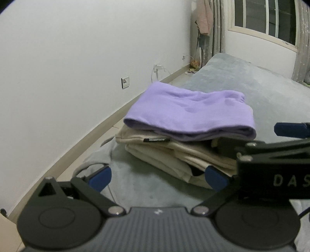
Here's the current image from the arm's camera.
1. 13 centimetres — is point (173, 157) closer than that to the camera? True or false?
false
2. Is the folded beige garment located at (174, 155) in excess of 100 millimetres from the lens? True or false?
true
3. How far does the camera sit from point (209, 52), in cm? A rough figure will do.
215 centimetres
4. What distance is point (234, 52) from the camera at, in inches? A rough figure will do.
81 inches
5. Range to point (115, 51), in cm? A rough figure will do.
94 centimetres
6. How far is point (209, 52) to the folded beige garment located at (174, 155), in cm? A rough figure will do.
257 centimetres
